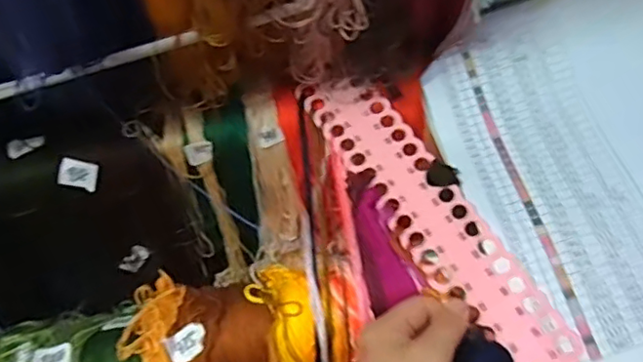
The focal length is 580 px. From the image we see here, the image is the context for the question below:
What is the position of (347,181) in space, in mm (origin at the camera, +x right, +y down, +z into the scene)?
(20, 1, 432)

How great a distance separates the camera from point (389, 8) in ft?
1.293

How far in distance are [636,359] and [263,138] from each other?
0.314 meters

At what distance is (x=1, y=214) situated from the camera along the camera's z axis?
0.482 m

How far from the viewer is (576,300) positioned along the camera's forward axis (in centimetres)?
36.4

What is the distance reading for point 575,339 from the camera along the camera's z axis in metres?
0.355

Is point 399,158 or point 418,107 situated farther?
point 418,107

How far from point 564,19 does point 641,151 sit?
0.126 meters

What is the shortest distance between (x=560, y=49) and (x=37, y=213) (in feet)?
1.446

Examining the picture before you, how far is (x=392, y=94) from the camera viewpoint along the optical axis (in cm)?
48.1

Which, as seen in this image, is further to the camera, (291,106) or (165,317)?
(291,106)

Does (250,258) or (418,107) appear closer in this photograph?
(418,107)

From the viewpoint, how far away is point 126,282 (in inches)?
21.38

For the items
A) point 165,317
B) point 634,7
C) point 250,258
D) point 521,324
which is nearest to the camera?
point 521,324

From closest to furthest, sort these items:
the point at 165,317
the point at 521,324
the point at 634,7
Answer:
the point at 521,324, the point at 165,317, the point at 634,7

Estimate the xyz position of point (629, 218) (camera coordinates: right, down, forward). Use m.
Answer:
(0.213, 0.026, 0.383)

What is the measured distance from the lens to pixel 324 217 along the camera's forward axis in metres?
0.432

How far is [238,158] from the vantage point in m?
0.488

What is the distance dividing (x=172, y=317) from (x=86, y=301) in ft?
0.596

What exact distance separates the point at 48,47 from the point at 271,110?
6.53 inches

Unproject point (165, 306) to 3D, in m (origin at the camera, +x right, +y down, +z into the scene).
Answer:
(-0.106, 0.086, 0.414)

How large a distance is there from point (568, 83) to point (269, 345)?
304 mm

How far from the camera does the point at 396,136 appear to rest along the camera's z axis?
444 mm
